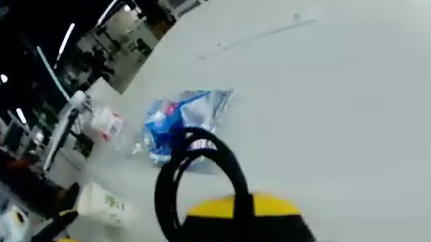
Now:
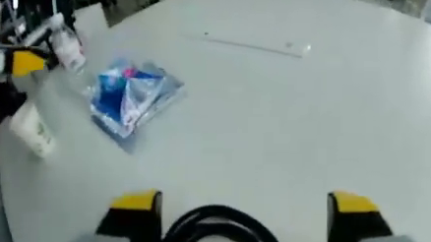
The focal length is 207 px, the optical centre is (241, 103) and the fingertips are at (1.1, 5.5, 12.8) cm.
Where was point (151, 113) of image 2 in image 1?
[216, 128]
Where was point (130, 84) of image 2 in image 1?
[184, 111]
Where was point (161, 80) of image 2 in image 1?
[210, 94]
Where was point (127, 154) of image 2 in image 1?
[210, 176]
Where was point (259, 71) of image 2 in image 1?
[287, 48]
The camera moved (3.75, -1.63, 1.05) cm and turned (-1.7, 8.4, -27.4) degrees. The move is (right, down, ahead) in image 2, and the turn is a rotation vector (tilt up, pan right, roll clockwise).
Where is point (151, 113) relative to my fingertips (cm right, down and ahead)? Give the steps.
In image 1: (216, 128)
Lens distortion: too large to triangulate
Estimated depth ≈ 26.4 cm
Right of the camera ≈ -12.3 cm
Down from the camera ≈ 1.3 cm
Offset = (right, down, depth) − fingertips = (-12.3, 1.3, 26.4) − (1.1, 5.5, 12.8) = (-13.4, -4.2, 13.6) cm
Is that point where the fingertips would close? no
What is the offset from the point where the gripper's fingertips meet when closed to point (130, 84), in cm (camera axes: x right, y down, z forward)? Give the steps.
In image 1: (184, 111)
Lens distortion: too large to triangulate
Estimated depth ≈ 22.8 cm
Right of the camera ≈ -13.7 cm
Down from the camera ≈ -2.4 cm
Offset = (right, down, depth) − fingertips = (-13.7, -2.4, 22.8) − (1.1, 5.5, 12.8) = (-14.8, -7.9, 10.0) cm
Is that point where the fingertips would close? no
